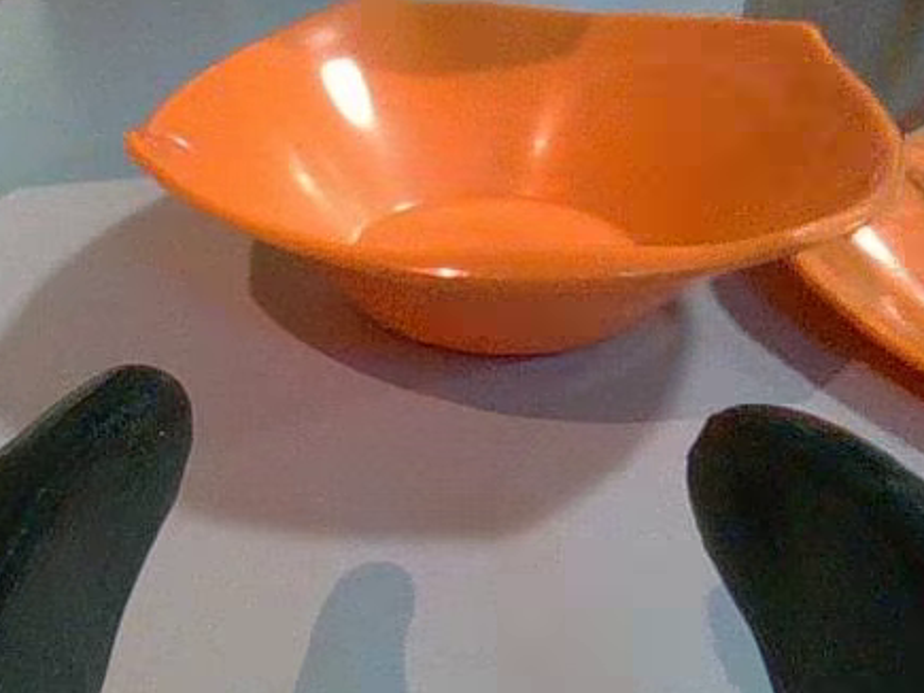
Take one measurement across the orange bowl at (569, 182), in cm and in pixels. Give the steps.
Physical span ≈ 15.4 cm
Edges: (131, 152), (879, 204)
Span in the image = √((879 - 131)² + (204 - 152)²) = 750 px
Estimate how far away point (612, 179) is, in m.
0.272
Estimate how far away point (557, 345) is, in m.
0.214
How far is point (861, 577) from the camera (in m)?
0.074
